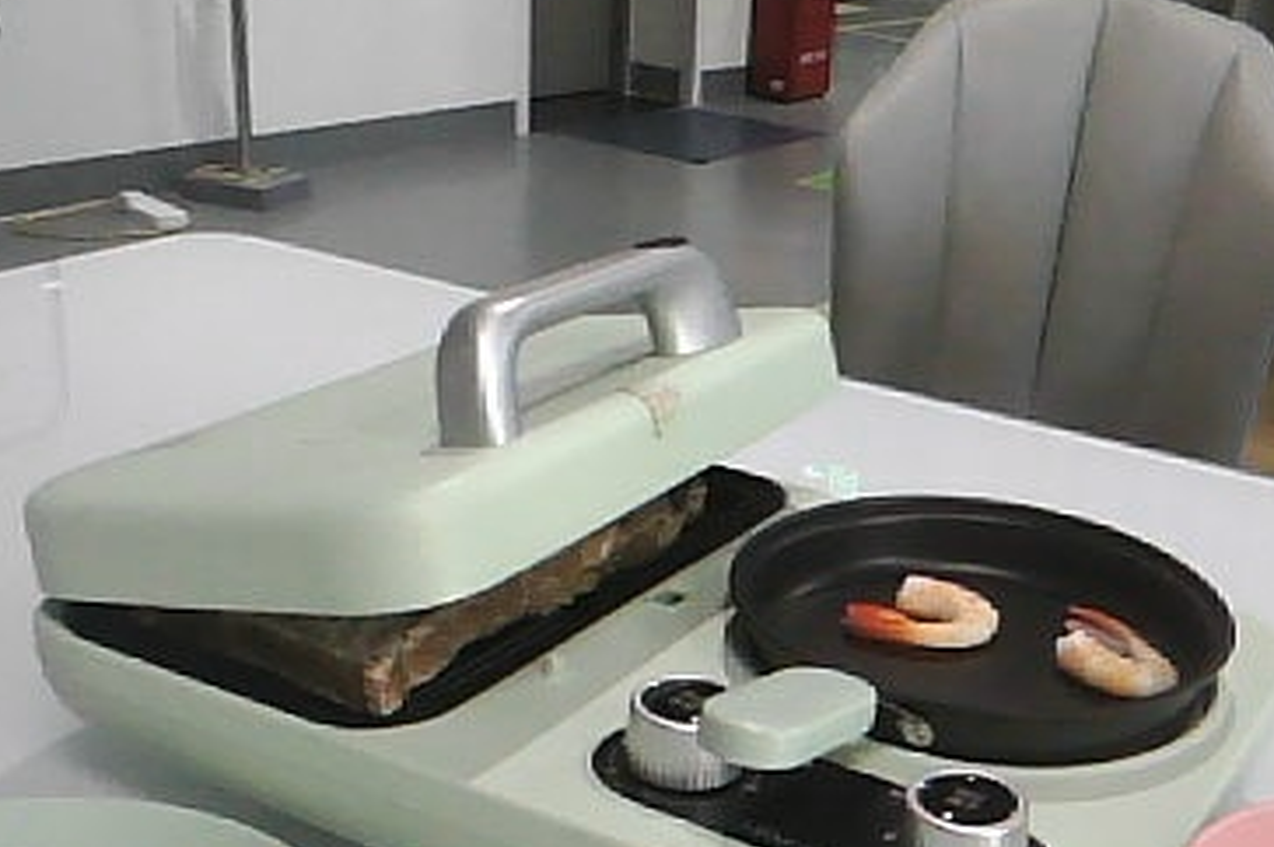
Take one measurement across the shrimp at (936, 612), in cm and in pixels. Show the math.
Real span ≈ 5.0 cm
Opposite edges: (849, 603), (995, 619)
Apparent span = √((995 − 849)² + (619 − 603)²) = 147 px
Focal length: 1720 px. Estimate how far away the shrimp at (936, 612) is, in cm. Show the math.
Distance from the camera = focal length × real span ÷ apparent span = 1720 × 5.0 ÷ 147 = 58.5 cm
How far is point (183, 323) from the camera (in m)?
0.986
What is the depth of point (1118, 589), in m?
0.607
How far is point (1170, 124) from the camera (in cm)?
177.0
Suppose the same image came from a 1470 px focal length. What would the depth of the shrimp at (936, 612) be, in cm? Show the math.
Distance from the camera = focal length × real span ÷ apparent span = 1470 × 5.0 ÷ 147 = 50.0 cm
